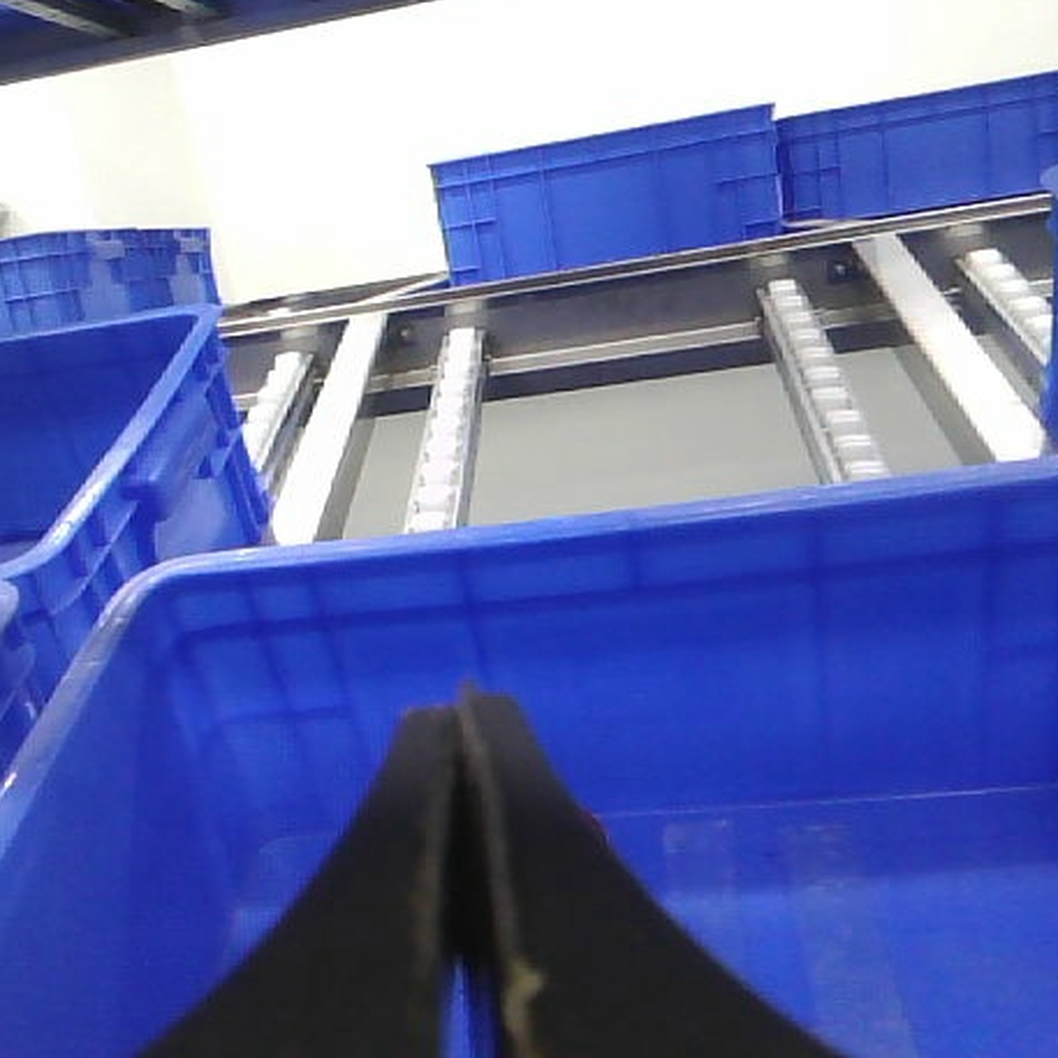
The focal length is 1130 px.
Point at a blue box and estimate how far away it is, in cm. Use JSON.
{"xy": [24, 283], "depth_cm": 154.9}
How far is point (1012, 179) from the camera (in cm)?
153.3
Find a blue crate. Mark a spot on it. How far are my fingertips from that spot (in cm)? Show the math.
Where the fingertips would meet: at (459, 786), depth ≈ 11.7 cm
Blue crate: at (688, 184), depth ≈ 131.9 cm
Ahead = object depth − fingertip depth = 131.9 − 11.7 = 120.2 cm
Right of the fingertips ≈ 27.3 cm
Down from the fingertips ≈ -37.3 cm
Total distance = √(ahead² + right² + down²) = √(120.2² + 27.3² + (-37.3)²) = 128.8 cm
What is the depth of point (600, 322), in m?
1.068
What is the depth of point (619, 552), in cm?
44.1
